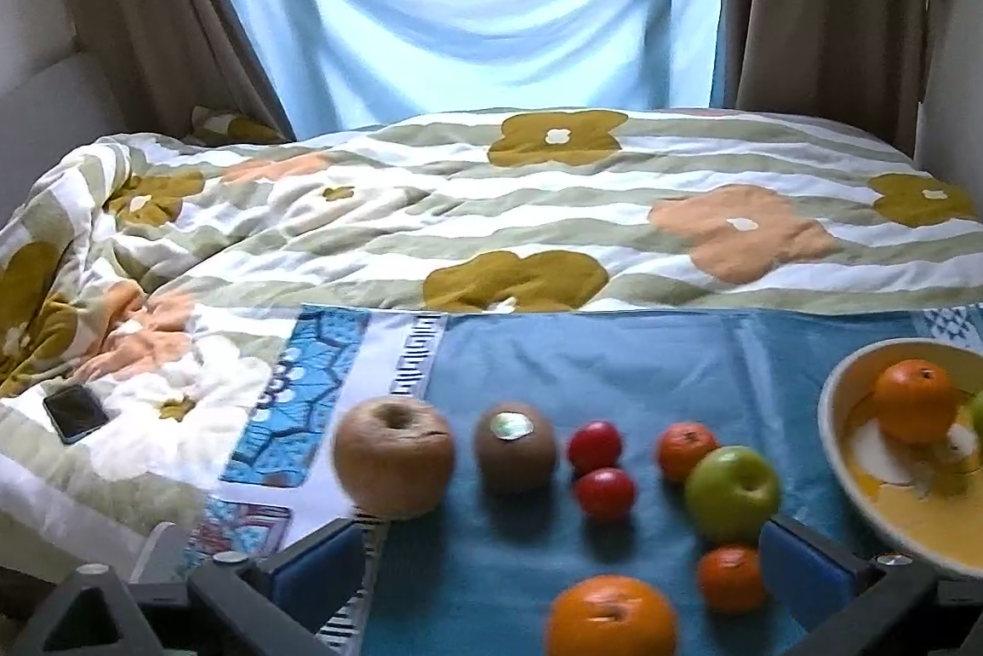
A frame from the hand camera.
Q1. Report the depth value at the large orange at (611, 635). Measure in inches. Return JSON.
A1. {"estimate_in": 10.0}

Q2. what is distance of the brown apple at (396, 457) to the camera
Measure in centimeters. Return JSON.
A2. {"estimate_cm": 32.3}

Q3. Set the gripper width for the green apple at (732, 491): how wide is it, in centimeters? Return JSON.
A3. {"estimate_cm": 5.1}

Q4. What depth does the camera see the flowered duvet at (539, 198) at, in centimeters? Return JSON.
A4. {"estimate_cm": 103.8}

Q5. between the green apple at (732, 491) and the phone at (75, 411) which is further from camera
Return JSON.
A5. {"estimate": "phone"}

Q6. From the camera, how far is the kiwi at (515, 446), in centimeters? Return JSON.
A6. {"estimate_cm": 35.3}

